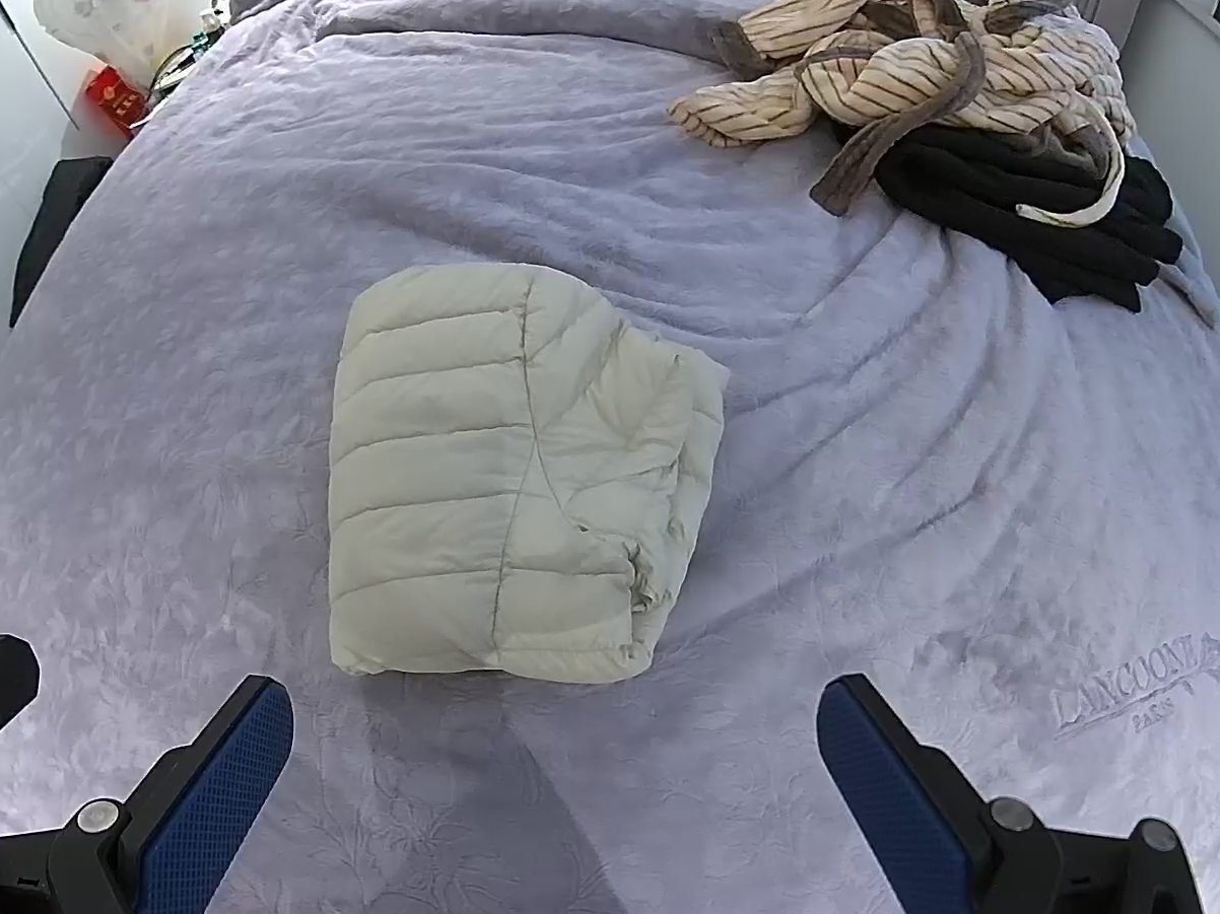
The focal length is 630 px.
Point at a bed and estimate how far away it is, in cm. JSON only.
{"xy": [926, 523], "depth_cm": 44.3}
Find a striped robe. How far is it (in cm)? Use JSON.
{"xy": [905, 67], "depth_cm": 47.8}
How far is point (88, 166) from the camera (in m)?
1.393
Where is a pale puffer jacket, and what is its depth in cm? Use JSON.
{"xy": [510, 473], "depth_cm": 42.9}
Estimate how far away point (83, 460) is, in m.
0.556
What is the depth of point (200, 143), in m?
0.826
